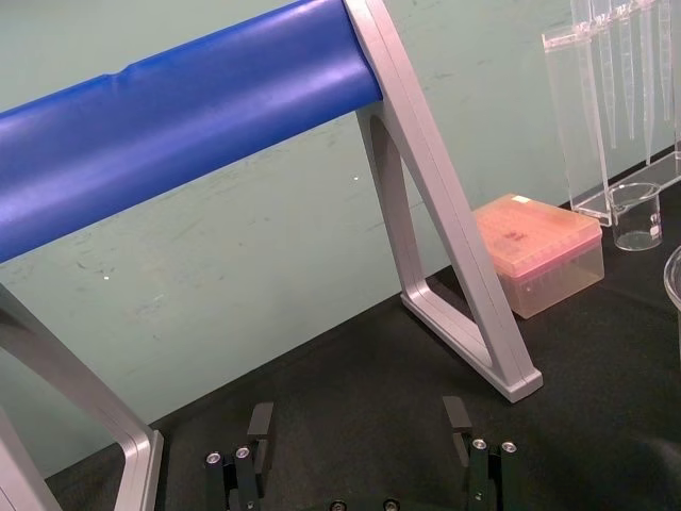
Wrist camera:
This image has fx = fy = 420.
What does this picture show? A blue, rounded bar held up by grey metal legs stands on a black surface against a pale green wall, with a pink-lidded box, a clear beaker and a clear rack of pipettes to the right, and gripper fingers at the bottom.
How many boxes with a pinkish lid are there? Just one.
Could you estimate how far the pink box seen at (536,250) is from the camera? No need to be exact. approximately 30 cm
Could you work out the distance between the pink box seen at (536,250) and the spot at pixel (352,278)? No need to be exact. approximately 44 cm
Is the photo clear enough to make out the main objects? Yes, it's reasonably sharp and well lit.
